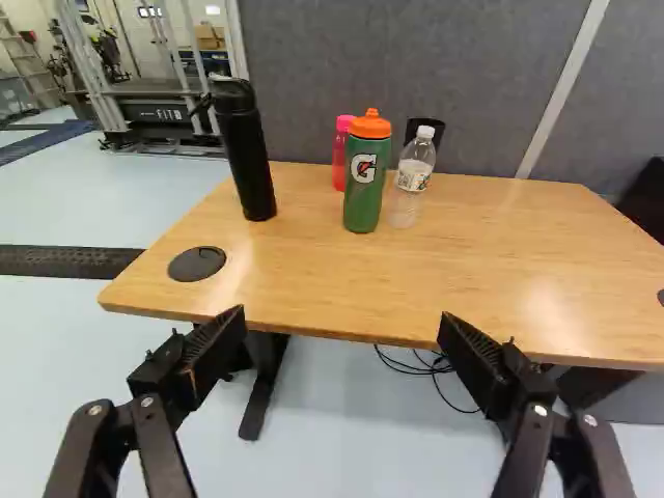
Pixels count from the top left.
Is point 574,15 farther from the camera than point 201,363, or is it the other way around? point 574,15
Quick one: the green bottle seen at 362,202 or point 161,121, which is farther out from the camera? point 161,121
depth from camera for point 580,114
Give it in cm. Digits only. 64.9
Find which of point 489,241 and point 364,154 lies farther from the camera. point 489,241
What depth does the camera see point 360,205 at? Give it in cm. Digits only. 46.5
